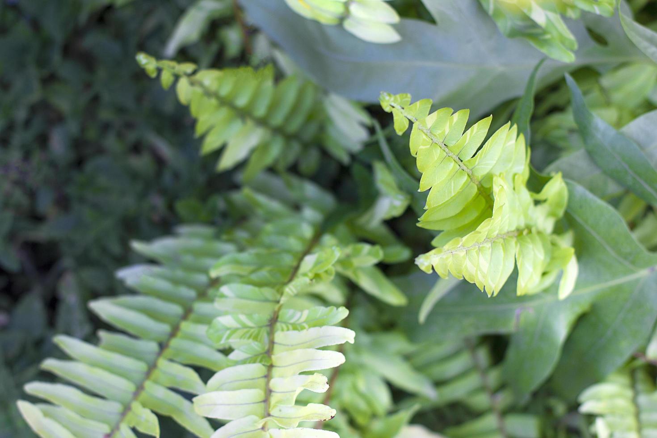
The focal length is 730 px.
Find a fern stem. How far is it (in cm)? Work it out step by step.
Location: (274, 326)
Endpoints: (262, 428), (315, 233)
Span in the image = sqrt((315 - 262)**2 + (428 - 233)**2) = 202 px
True span ~ 14.0 cm
Depth = focal length * true span / span in the image = 730 * 14.0 / 202 = 50.6 cm
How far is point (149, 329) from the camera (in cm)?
58.6
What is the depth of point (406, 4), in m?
0.62
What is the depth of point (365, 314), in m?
0.70
